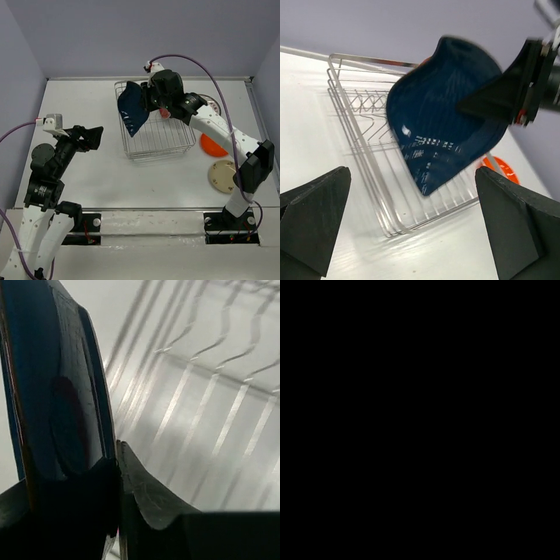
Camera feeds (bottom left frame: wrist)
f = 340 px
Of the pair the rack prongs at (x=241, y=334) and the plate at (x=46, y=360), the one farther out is the rack prongs.
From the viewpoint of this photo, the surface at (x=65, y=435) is 0.093 m away.
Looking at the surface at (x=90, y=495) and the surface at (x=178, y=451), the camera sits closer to the surface at (x=90, y=495).
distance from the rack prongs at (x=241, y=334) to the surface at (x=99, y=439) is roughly 0.315 m
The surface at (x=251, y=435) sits 0.370 m from the camera.
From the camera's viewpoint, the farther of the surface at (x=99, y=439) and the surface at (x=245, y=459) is the surface at (x=245, y=459).
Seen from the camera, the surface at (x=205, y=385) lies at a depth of 0.387 m.
